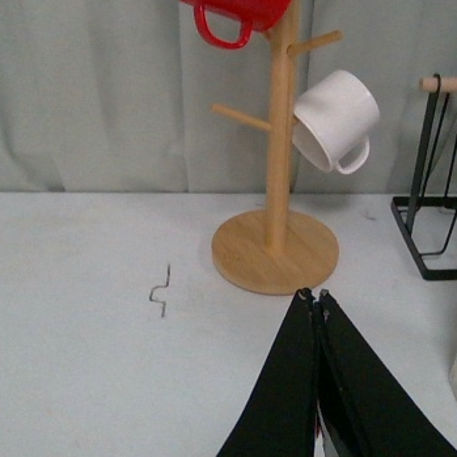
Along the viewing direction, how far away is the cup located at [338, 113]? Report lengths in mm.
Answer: 454 millimeters
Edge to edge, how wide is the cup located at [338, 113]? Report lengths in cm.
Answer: 8.4 centimeters
